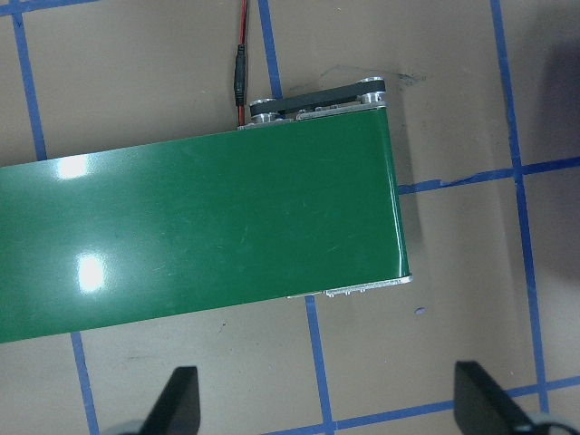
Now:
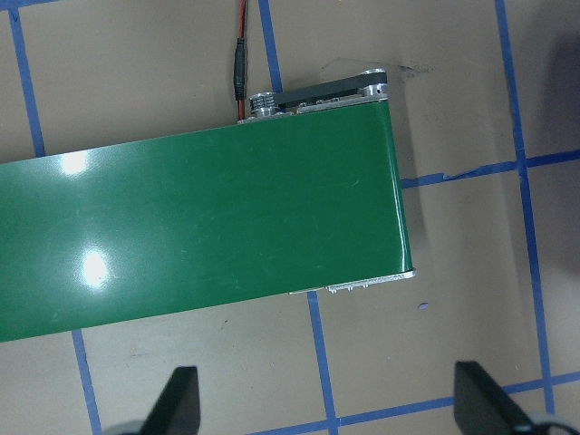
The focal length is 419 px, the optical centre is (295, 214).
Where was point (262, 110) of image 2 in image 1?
[262, 116]
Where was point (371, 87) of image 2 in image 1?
[369, 95]
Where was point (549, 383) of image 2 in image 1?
[544, 389]
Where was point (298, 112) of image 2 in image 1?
[298, 119]
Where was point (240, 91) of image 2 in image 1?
[240, 97]
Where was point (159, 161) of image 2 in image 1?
[159, 166]
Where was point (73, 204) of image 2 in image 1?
[74, 207]
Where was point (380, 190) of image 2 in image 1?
[377, 196]
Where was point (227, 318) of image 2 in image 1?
[226, 321]
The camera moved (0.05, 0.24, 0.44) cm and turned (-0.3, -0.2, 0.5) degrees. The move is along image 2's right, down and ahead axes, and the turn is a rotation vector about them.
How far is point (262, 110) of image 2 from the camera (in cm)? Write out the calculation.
Match in image 1: (262, 116)
Lens distortion: small
Corrected for the turn = (262, 116) rotated by (0.3, 0.2, -0.5) degrees = (263, 114)
Disparity in y = 114 - 110 = 4 px, too small to triangulate
Estimated depth ≈ 37.8 cm
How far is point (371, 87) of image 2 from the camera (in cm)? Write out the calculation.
Match in image 1: (369, 95)
Lens distortion: small
Corrected for the turn = (369, 95) rotated by (0.3, 0.2, -0.5) degrees = (370, 92)
Disparity in y = 92 - 87 = 5 px, too small to triangulate
Estimated depth ≈ 35.7 cm
